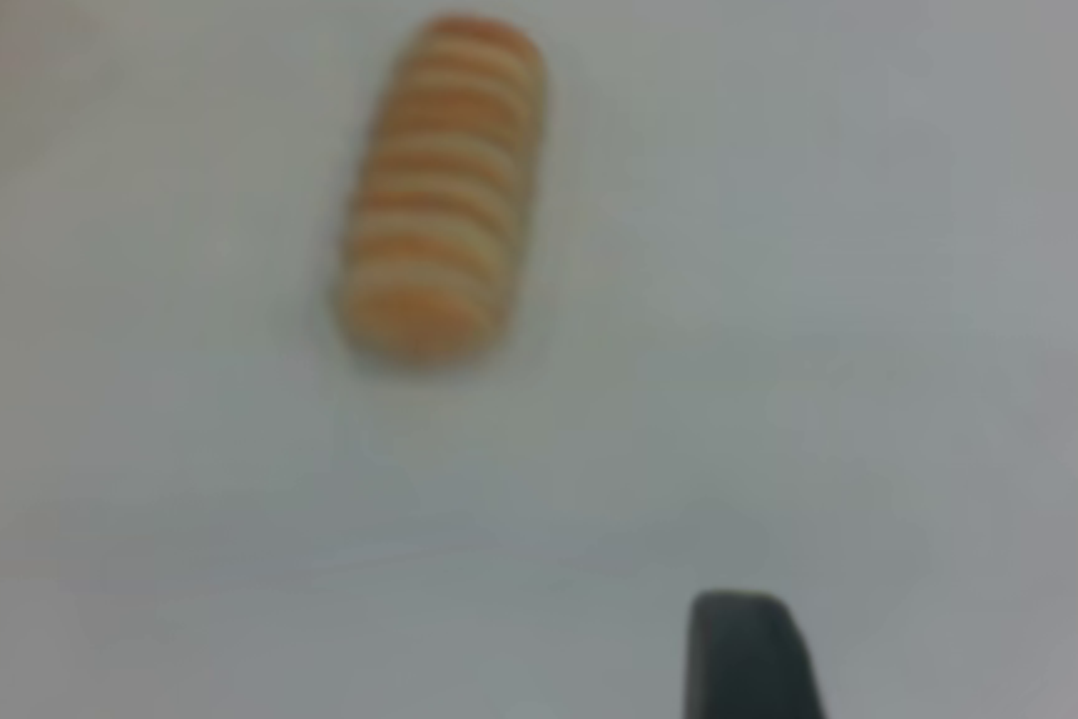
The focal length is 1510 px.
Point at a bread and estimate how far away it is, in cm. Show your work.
Pixel: (444, 190)
Opposite edges: (404, 366), (486, 17)
Apparent size = √((486 − 404)² + (366 − 17)²) = 359 px
Real size ≈ 13.3 cm
Distance from the camera = focal length × real size ÷ apparent size = 1510 × 13.3 ÷ 359 = 55.9 cm
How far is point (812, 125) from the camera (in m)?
0.586
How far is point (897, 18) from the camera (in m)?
0.618
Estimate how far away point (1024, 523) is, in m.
0.492
